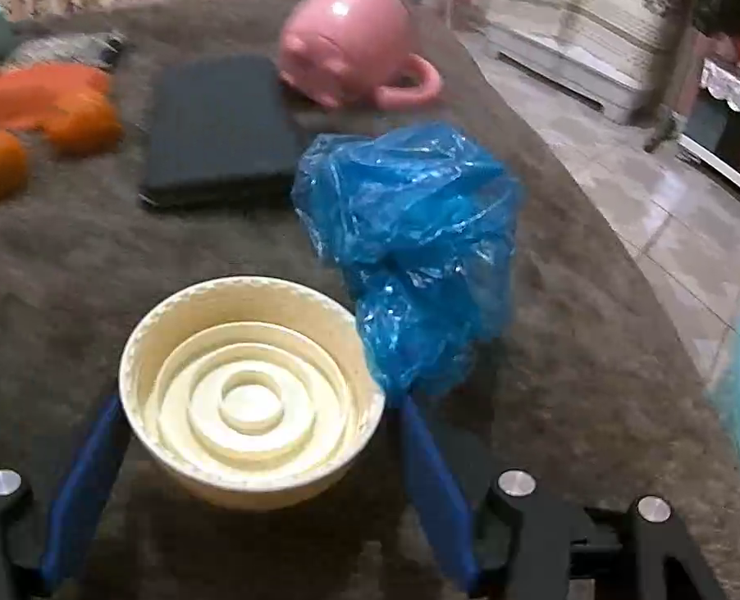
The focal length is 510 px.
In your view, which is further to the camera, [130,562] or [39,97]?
[39,97]

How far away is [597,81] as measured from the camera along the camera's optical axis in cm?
166.8

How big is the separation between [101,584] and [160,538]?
2.2 centimetres

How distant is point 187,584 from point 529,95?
6.325 feet

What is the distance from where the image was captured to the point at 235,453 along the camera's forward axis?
10.3cm

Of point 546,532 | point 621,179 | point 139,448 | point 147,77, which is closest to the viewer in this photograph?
point 546,532

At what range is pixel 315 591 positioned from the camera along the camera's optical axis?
0.391 feet

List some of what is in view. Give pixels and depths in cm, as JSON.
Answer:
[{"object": "black case", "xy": [223, 132], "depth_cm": 23.4}, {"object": "pink piggy bank", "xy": [354, 42], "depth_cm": 26.7}, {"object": "cream ribbed bowl", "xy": [252, 394], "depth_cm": 11.8}, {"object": "crumpled blue plastic bag", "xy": [412, 238], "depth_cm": 11.6}]

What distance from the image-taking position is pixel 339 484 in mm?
142

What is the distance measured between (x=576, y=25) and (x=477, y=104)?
1.715 meters

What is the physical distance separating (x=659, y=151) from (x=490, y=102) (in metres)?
1.688

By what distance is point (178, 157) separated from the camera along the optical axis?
21.7 centimetres

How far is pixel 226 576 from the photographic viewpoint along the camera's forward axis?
0.383 feet

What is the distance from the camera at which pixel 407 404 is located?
0.113 metres

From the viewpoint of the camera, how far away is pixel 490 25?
6.188ft

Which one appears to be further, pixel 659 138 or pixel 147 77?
pixel 659 138

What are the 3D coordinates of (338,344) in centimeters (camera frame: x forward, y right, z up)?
(12.4, -0.8, -1.1)

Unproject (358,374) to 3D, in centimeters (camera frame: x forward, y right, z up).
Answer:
(11.9, -0.3, -1.8)
